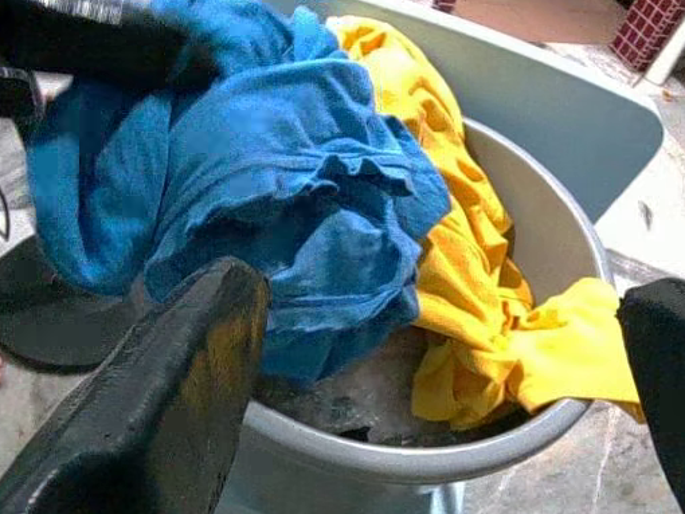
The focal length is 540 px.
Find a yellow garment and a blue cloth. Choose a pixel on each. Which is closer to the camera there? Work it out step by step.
Yellow garment: pixel (498, 352), depth ≈ 35.2 cm
Blue cloth: pixel (274, 168), depth ≈ 26.8 cm
Comparison: 26.8 < 35.2
Closer to the camera: blue cloth
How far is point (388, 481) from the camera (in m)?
0.274
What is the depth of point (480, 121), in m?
0.516
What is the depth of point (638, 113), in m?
0.487
